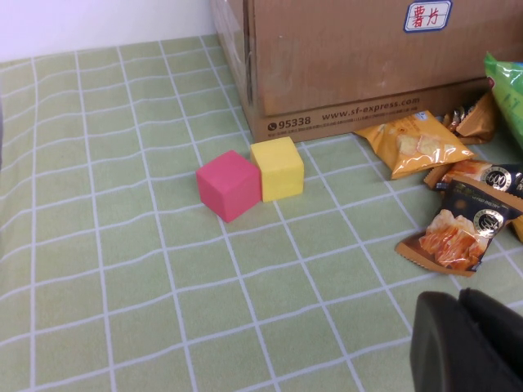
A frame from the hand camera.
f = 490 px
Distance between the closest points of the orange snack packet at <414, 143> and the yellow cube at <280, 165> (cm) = 7.6
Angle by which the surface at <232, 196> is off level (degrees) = 89
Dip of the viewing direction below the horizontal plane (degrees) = 46
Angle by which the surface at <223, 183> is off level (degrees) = 7
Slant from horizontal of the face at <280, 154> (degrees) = 2
